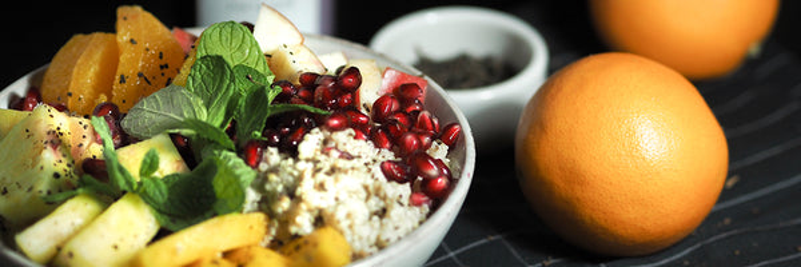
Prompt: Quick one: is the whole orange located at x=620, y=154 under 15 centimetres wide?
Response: yep

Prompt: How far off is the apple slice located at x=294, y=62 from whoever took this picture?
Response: 43.6 centimetres

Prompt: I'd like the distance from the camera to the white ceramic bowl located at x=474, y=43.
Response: 59.7 centimetres

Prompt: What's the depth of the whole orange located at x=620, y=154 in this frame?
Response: 44.7 centimetres

